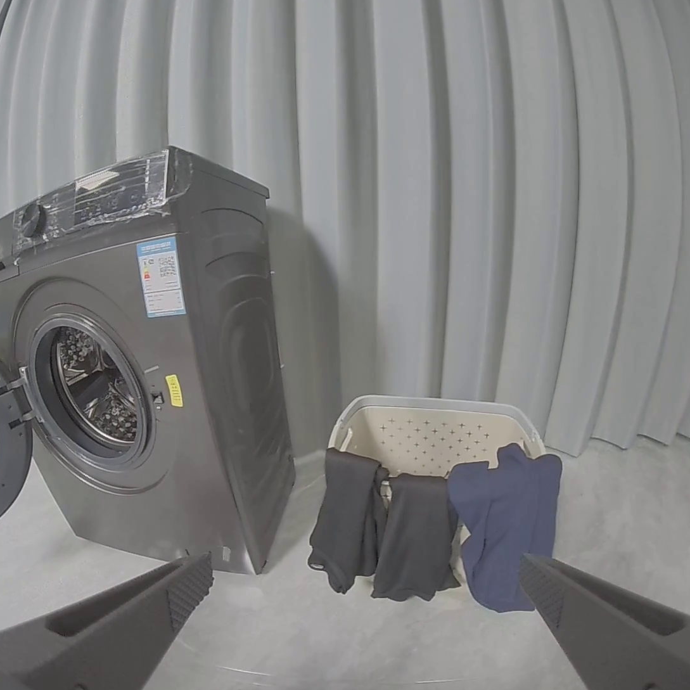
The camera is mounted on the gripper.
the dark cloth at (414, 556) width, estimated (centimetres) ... 11.4
